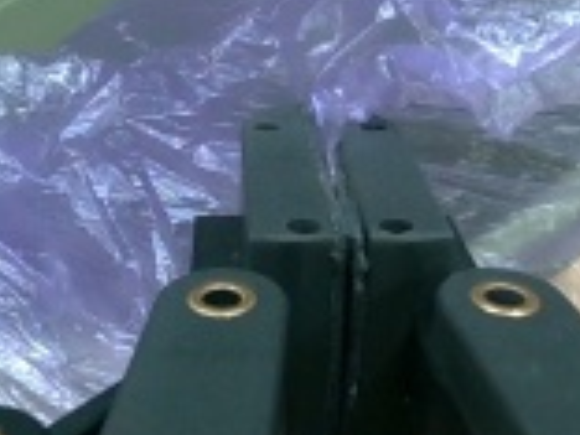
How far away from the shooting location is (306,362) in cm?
8.8

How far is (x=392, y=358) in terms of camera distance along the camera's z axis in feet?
0.29

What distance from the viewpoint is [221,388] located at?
6.5 centimetres

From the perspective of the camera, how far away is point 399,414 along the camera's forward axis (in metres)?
0.09

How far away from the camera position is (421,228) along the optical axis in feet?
0.28

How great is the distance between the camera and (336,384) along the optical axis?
9.0 centimetres

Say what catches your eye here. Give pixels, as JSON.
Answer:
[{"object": "translucent purple plastic bag", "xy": [20, 221]}]

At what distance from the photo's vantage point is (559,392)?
2.58 inches

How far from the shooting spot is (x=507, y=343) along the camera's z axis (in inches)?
2.80
